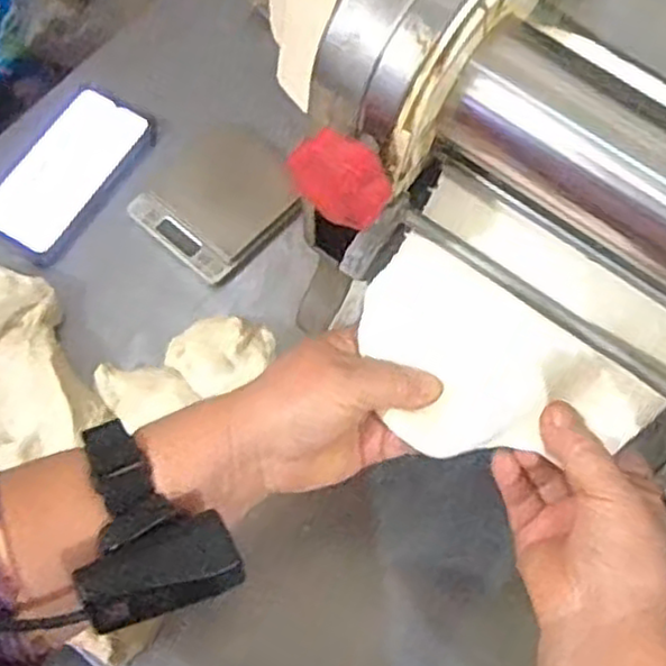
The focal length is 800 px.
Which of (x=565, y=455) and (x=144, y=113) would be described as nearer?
(x=565, y=455)

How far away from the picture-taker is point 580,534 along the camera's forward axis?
0.38 metres

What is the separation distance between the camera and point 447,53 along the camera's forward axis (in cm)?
31.9

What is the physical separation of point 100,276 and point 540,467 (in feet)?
1.27

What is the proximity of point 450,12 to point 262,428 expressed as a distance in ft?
0.65

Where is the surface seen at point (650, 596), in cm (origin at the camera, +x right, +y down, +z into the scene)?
(14.3, 12.0, 36.5)

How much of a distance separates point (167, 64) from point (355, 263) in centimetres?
36.8

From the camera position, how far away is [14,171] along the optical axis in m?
0.67

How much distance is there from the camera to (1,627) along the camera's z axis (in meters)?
0.34

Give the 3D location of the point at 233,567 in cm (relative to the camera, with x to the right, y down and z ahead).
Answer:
(-4.5, 10.4, 34.8)

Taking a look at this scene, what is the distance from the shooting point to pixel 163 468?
37.4cm

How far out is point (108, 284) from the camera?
648 millimetres

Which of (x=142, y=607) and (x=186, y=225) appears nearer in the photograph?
(x=142, y=607)

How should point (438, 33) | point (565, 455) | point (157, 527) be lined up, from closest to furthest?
point (438, 33)
point (157, 527)
point (565, 455)

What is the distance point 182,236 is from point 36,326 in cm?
14.3

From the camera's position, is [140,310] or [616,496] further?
[140,310]

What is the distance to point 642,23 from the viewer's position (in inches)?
15.20

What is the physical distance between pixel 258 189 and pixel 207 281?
0.09m

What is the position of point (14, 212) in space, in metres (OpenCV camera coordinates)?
(-0.267, -0.099, 0.659)

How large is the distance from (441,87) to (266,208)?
0.35 meters

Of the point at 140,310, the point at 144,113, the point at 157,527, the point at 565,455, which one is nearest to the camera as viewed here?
the point at 157,527

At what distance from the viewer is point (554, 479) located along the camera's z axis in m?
0.44

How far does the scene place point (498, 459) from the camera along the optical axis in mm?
419
